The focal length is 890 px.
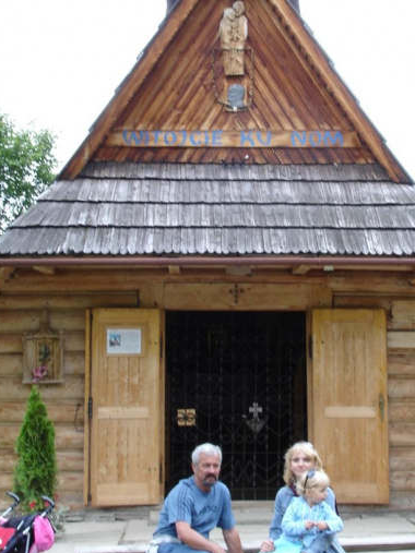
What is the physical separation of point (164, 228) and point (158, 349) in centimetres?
120

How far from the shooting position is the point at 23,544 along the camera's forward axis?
16.9 ft

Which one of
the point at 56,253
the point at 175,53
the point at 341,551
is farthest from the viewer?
the point at 175,53

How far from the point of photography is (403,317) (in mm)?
8835

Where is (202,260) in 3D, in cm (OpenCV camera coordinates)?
(-4, -15, 797)

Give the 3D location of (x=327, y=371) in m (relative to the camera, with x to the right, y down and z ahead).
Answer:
(1.17, 0.92, 8.73)

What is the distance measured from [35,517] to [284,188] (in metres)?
4.76

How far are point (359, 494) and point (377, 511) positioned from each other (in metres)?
0.24

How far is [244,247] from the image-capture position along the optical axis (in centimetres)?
811

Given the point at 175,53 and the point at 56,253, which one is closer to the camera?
the point at 56,253

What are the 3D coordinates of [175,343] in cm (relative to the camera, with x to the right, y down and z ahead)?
(-36, 75, 1012)

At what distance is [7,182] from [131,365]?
1184 cm

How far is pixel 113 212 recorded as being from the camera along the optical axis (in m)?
8.59

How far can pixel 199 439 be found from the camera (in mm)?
10685

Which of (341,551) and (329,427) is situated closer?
(341,551)

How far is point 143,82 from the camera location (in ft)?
30.4

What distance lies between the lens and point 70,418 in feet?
28.3

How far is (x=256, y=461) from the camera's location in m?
10.3

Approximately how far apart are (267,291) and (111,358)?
5.39 ft

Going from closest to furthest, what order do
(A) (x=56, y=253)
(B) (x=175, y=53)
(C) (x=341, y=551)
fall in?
(C) (x=341, y=551) → (A) (x=56, y=253) → (B) (x=175, y=53)

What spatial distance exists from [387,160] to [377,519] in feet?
11.8

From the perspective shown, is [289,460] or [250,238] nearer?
[289,460]

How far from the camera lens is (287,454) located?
211 inches
